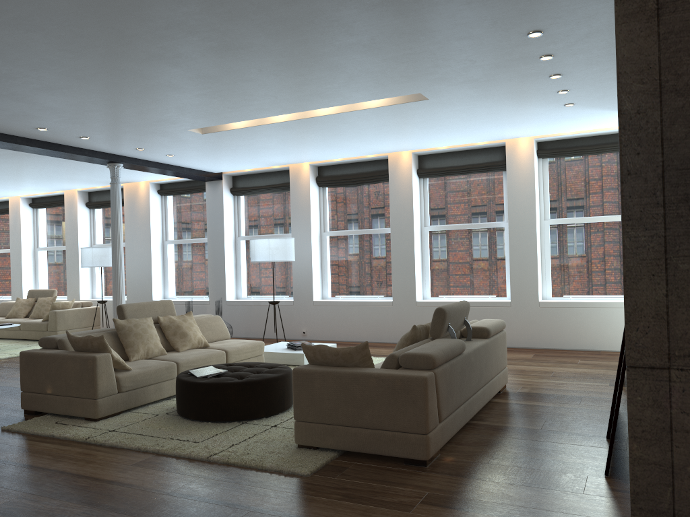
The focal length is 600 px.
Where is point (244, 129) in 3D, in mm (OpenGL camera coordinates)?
(-1235, 1593, -7378)

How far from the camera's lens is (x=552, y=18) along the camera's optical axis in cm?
420

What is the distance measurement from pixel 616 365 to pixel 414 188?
155 inches

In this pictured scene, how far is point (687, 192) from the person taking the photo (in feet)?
5.11

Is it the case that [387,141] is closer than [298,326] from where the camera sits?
Yes

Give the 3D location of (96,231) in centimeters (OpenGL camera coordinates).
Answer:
(-538, 59, -1294)

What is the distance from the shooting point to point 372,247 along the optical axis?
32.8 feet

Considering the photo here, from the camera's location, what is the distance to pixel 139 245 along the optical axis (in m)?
11.9

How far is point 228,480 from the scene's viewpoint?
145 inches

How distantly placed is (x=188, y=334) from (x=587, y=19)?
16.3 ft

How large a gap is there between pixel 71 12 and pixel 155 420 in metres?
3.24

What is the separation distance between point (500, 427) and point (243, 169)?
7413 mm

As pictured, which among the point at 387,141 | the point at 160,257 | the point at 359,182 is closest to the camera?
the point at 387,141

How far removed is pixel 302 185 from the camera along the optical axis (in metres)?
10.2

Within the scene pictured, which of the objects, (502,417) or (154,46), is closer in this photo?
(154,46)

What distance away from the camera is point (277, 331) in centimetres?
1047

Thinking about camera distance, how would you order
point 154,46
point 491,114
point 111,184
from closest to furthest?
point 154,46, point 491,114, point 111,184

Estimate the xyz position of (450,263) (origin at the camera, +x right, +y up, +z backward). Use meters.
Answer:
(1.66, -0.08, -9.42)

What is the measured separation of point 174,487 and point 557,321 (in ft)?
20.6

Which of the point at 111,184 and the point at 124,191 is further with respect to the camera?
the point at 124,191

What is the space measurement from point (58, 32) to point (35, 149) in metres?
4.06

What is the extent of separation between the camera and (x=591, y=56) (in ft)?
16.5

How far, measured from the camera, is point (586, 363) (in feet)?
23.9
